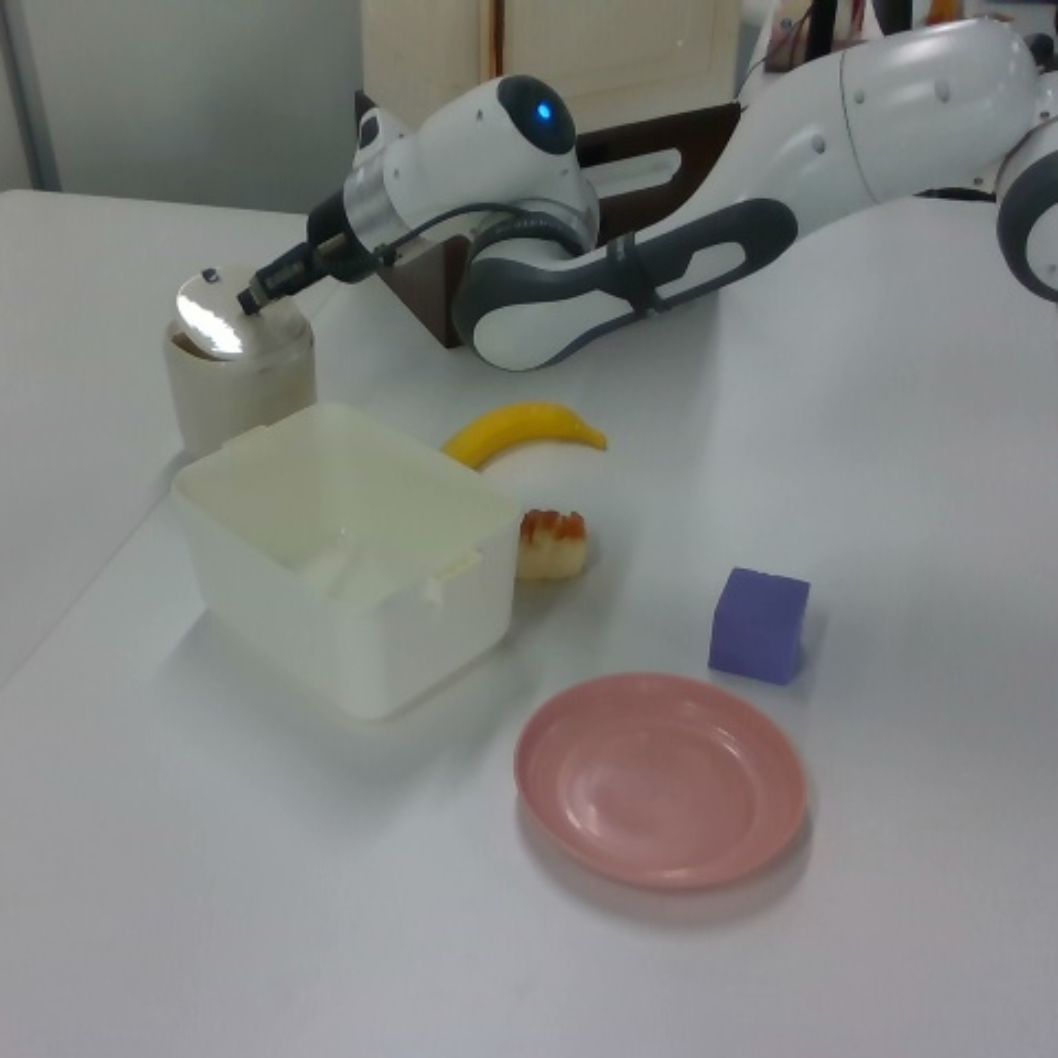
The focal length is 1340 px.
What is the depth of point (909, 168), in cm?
90.4
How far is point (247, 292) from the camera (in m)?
1.226
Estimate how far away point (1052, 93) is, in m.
0.893
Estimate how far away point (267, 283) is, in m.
1.148
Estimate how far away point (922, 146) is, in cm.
89.0
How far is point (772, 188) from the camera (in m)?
0.926
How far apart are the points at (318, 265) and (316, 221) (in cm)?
3.6
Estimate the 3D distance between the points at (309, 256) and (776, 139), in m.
0.394
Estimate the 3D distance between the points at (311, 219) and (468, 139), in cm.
18.4
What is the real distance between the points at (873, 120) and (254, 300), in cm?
55.2
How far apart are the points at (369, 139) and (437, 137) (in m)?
0.110
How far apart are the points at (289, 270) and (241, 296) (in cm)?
9.5
